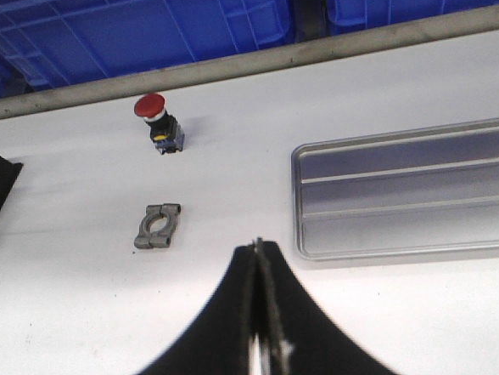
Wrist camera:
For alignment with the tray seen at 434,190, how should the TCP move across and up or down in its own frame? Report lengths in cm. It's 17.4 cm to the right and 9.8 cm down.
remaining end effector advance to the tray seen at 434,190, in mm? Approximately 275 mm.
